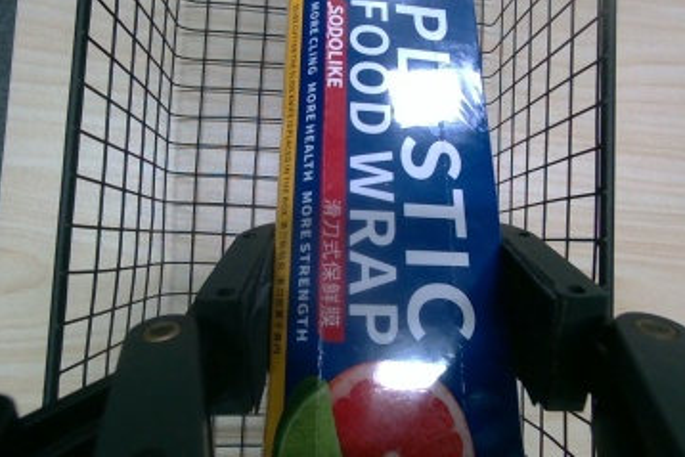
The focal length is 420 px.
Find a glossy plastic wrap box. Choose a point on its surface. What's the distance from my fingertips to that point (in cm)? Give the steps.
Where the fingertips would meet: at (378, 255), depth ≈ 11.4 cm
Glossy plastic wrap box: at (391, 379), depth ≈ 6.8 cm
Forward = object depth - fingertip depth = 6.8 - 11.4 = -4.6 cm
Right of the fingertips ≈ -0.2 cm
Down from the fingertips ≈ 1.8 cm
Straight-line distance = √(forward² + right² + down²) = √((-4.6)² + (-0.2)² + 1.8²) = 4.9 cm
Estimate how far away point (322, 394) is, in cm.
6.7
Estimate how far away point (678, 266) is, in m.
0.204
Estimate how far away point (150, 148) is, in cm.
18.1
